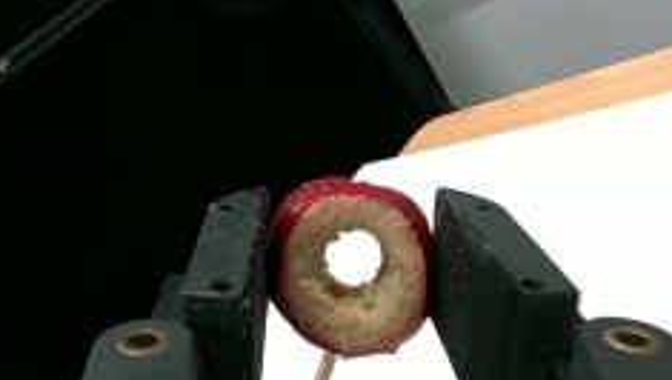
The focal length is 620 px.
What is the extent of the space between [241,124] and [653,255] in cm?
127.0

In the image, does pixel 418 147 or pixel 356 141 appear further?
pixel 356 141

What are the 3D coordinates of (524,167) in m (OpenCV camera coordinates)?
(0.128, -0.015, 0.431)

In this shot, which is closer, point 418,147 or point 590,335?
point 590,335

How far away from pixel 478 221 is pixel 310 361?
1.133 ft

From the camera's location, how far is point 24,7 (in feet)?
3.947

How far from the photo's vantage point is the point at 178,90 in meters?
1.396

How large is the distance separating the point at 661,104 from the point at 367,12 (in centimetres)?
123.4

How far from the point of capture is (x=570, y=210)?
359 millimetres

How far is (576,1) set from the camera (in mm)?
1563

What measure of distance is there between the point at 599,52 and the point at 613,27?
0.255ft

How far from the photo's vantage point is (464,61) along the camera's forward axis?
186.3 cm

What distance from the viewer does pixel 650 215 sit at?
0.312m

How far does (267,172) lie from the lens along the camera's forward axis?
1.528 m

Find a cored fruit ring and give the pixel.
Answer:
(353,270)

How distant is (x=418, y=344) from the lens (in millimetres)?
352

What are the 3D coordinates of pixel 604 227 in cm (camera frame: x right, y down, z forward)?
(13.8, 1.9, 32.7)

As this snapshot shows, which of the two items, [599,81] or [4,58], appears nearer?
[599,81]
